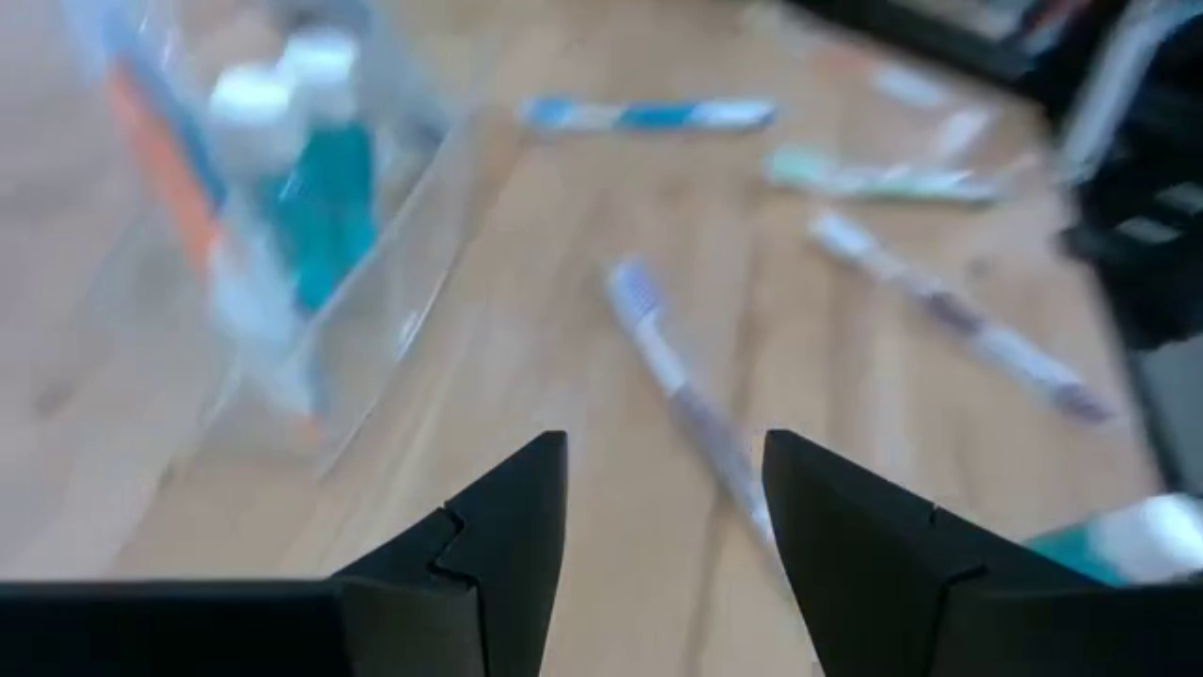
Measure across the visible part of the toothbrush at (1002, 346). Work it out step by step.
True size ≈ 19.0 cm
Opposite edges: (817, 220), (1108, 419)
Size in pixels = √((1108 − 817)² + (419 − 220)²) = 353 px
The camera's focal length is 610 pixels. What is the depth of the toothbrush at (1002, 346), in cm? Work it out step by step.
Distance = focal length × true size / size in pixels = 610 × 19.0 / 353 = 32.8 cm
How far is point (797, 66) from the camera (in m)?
0.474
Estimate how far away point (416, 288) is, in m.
0.274
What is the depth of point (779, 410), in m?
0.282
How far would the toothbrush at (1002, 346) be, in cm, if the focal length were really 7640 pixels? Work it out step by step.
Distance = focal length × true size / size in pixels = 7640 × 19.0 / 353 = 411.2 cm
